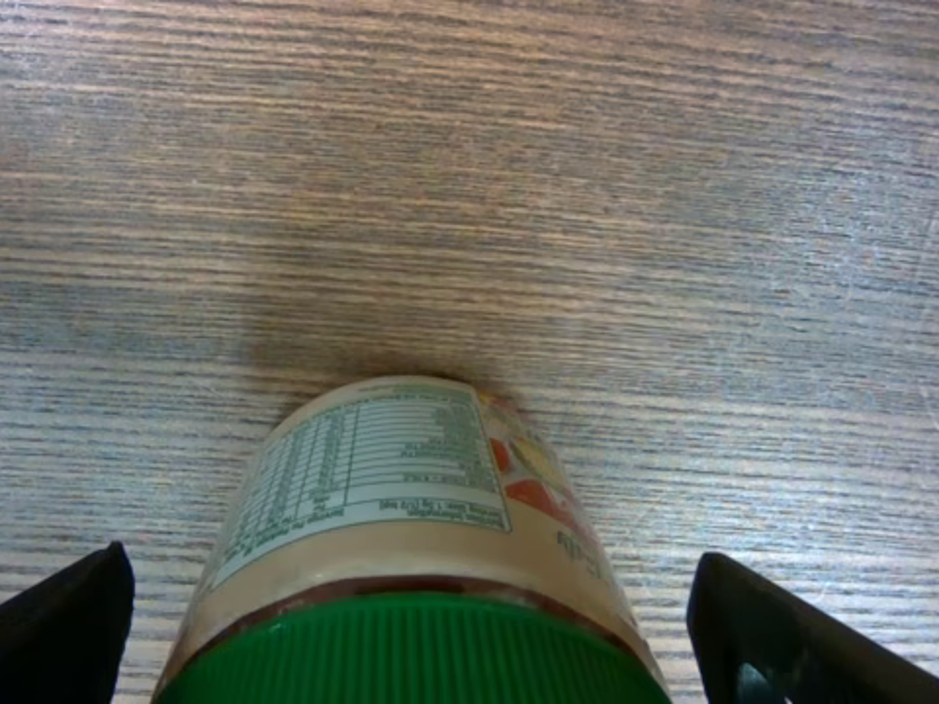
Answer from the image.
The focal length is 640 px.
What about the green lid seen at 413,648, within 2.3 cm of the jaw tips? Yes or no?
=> No.
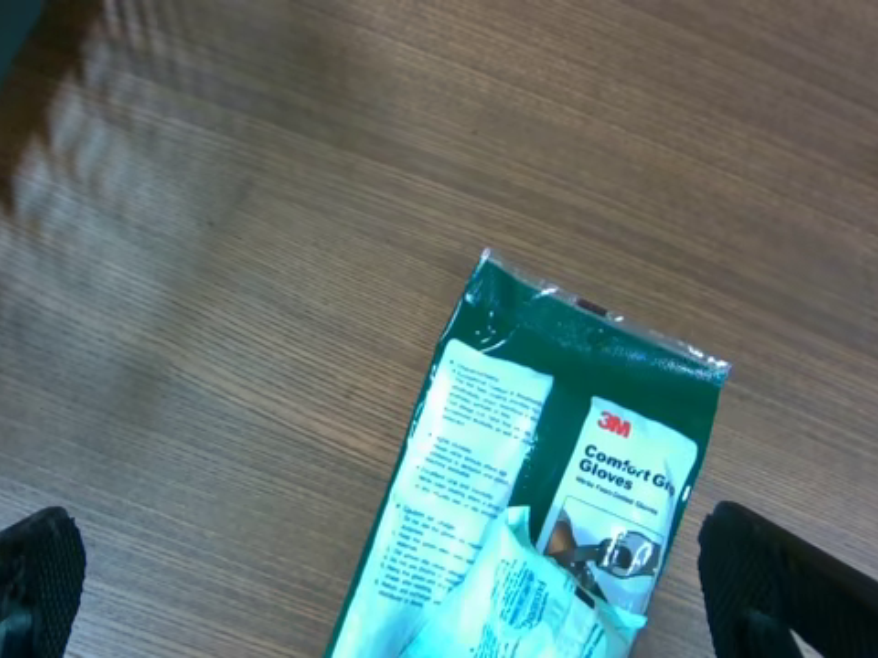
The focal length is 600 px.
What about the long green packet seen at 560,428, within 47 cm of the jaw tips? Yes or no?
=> Yes.
